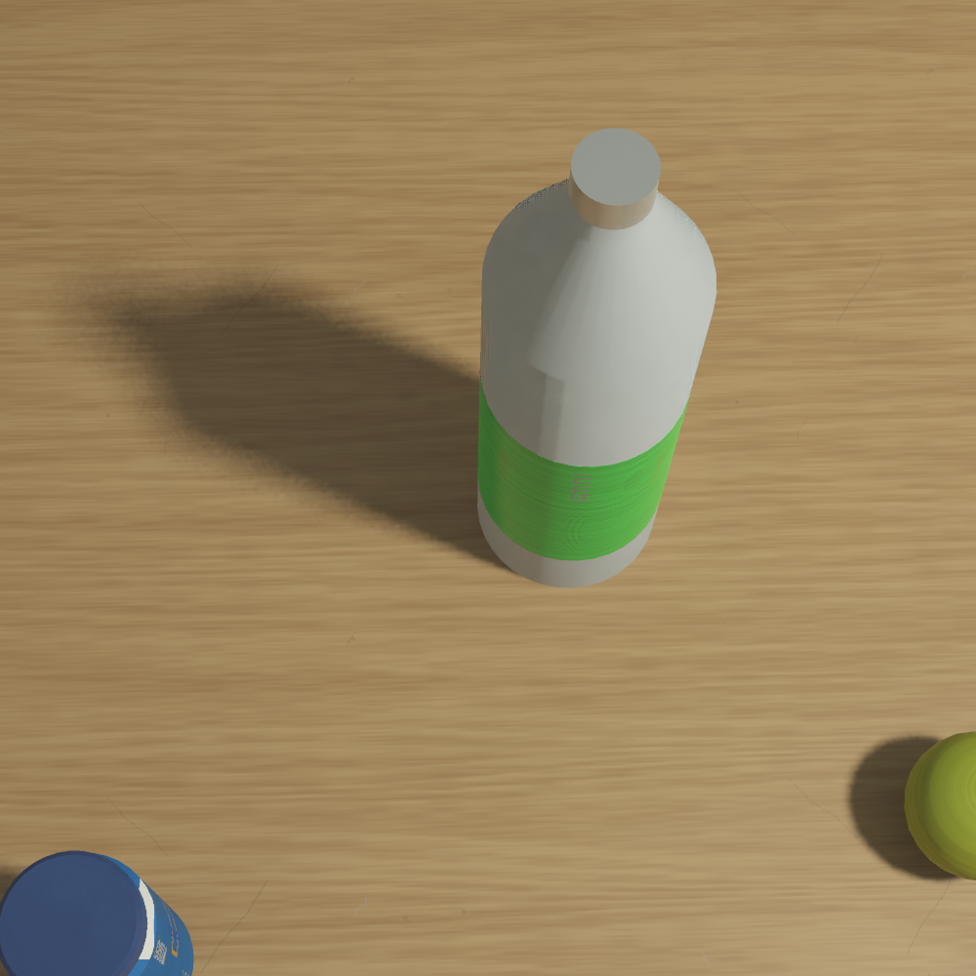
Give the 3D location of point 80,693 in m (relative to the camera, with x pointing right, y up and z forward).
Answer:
(-0.193, -0.097, 0.845)

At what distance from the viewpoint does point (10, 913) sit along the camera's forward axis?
26.79 inches

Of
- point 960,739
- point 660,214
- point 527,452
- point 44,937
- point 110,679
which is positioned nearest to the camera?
point 660,214

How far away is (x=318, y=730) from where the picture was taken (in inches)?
33.06

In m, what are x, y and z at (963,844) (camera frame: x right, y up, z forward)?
(0.206, -0.154, 0.773)

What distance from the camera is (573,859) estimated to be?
819mm

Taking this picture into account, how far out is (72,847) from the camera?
2.684 feet

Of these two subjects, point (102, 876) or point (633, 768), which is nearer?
point (102, 876)

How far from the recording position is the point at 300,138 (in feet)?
3.147

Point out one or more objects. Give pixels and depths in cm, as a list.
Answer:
- bottle [587, 362]: 64.5 cm

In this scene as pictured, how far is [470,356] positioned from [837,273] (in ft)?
0.649

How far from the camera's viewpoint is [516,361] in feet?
2.170

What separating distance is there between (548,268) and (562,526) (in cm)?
18.6

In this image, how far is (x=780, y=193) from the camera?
0.950m

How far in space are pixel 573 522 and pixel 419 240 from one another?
0.734 feet

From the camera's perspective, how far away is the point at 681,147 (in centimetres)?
96.0

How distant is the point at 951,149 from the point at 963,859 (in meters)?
0.393

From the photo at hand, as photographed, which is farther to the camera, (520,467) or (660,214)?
(520,467)
